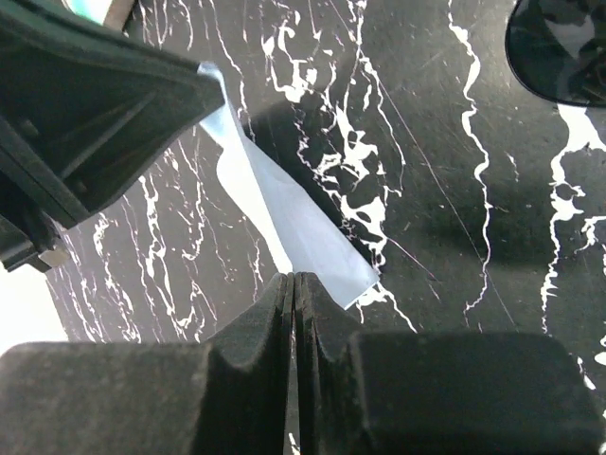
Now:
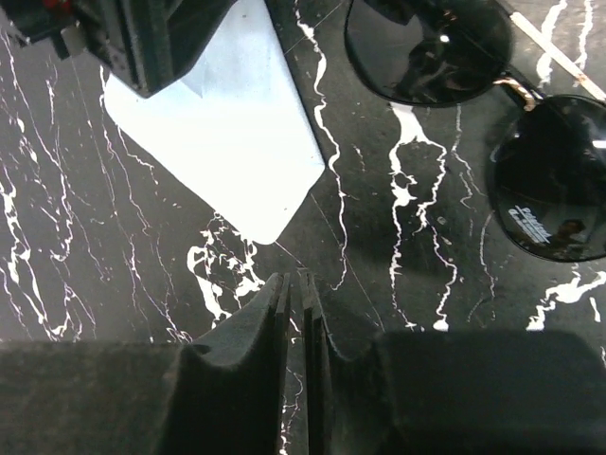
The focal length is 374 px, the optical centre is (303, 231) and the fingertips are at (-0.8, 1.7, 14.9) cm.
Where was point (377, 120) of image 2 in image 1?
[538, 126]
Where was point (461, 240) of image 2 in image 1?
out of view
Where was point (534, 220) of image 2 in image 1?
out of view
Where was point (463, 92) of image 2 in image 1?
out of view
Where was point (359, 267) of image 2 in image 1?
[503, 285]
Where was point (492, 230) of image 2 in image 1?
out of view
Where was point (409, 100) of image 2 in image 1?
[582, 102]
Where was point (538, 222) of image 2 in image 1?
out of view
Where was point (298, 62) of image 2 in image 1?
[447, 67]
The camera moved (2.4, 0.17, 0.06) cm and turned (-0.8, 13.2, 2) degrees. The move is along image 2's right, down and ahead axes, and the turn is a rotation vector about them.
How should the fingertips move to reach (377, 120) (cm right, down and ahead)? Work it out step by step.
Same point in image 1: (538, 126)
Lens distortion: small
With the camera's turn undone = (538, 126) rotated by (0.8, -13.2, -2) degrees = (429, 126)
Disparity in x = 429 - 377 = 52 px
Pixels from centre = 429 - 303 = 126 px
Depth = (focal length * move right - pixels from centre * move ahead) / disparity = (374 * 2.4 - 126 * 0.06) / 52 = (897.6 - 7.56) / 52 = 890.04 / 52 = 17.1 cm
Right of the camera = (x - centre x) * depth / focal length = (377 - 303) * 17.1 / 374 = 3.4 cm
Down from the camera = (y - centre y) * depth / focal length = (120 - 231) * 17.1 / 374 = -5.1 cm
Offset = (right, down, depth) - fingertips = (3.4, -5.1, 17.1) - (-0.8, 1.7, 14.9) = (4.2, -6.8, 2.2) cm
Between the fingers? no
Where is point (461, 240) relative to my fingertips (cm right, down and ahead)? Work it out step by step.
Same point in image 1: out of view, so can't triangulate
Depth by eye ≈ 16.8 cm
Right of the camera = (x - centre x) * depth / focal length = (461 - 303) * 16.8 / 374 = 7.1 cm
Down from the camera = (y - centre y) * depth / focal length = (240 - 231) * 16.8 / 374 = 0.4 cm
Offset = (right, down, depth) - fingertips = (7.1, 0.4, 16.8) - (-0.8, 1.7, 14.9) = (7.9, -1.3, 1.9) cm
Between the fingers? no
